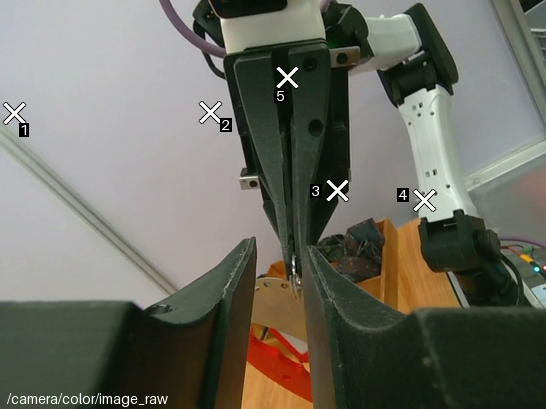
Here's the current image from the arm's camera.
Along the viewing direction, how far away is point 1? About 793 mm.
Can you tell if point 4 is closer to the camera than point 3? Nope.
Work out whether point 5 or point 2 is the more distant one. Point 2.
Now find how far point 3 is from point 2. About 580 mm.
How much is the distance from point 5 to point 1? About 898 mm.
